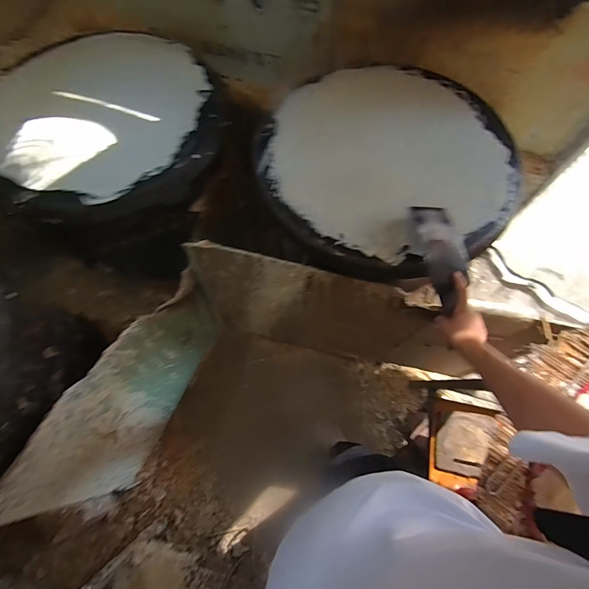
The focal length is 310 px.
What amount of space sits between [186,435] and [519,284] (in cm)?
152.8

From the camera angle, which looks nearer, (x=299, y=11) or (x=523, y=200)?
(x=299, y=11)

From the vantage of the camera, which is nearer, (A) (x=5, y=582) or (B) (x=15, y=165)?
(B) (x=15, y=165)

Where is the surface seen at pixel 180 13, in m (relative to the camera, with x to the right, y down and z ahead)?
(-0.359, -0.884, 0.987)

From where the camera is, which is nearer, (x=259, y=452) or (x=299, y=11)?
(x=299, y=11)

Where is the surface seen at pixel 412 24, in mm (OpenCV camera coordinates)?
(301, -687, 798)

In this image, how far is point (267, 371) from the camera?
126.1 centimetres

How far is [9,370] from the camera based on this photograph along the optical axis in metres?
0.575

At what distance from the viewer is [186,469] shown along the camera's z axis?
44.44 inches

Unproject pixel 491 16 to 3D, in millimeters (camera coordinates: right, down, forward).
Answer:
(508, -717, 808)

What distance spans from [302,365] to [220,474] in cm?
49.3

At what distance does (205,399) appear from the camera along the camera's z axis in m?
1.220

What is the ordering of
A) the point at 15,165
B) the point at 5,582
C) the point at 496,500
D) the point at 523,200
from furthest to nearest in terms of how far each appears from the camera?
the point at 523,200 → the point at 5,582 → the point at 15,165 → the point at 496,500

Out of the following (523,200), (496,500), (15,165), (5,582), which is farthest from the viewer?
(523,200)

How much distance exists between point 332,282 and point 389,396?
0.681 m

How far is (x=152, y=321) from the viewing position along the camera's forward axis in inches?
33.37

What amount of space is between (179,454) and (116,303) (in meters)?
0.637

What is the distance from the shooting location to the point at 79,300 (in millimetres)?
1152

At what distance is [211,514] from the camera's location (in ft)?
3.554

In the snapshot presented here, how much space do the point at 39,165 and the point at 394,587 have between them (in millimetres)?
945

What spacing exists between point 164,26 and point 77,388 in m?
1.133

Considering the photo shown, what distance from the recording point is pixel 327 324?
1.059 metres

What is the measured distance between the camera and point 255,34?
3.233 ft
